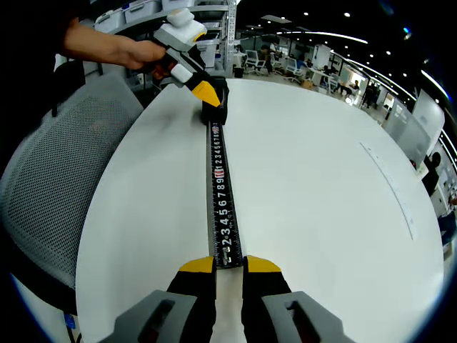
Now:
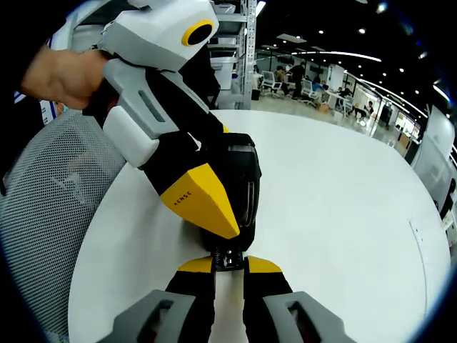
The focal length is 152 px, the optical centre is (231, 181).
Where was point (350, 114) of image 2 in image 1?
[336, 91]
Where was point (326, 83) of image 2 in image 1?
[311, 61]
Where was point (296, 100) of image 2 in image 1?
[280, 77]
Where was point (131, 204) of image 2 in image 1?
[157, 119]
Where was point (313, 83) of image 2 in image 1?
[298, 61]
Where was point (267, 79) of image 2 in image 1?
[250, 58]
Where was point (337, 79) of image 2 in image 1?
[323, 58]
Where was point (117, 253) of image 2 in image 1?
[150, 136]
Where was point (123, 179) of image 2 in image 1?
[148, 113]
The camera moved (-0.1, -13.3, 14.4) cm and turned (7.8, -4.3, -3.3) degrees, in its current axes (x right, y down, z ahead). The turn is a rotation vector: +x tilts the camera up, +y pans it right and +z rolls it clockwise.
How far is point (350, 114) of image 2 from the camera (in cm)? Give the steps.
In image 1: (336, 91)
Lens distortion: too large to triangulate
Estimated depth ≈ 312.8 cm
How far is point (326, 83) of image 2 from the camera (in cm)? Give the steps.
In image 1: (311, 61)
Lens distortion: too large to triangulate
Estimated depth ≈ 349.5 cm
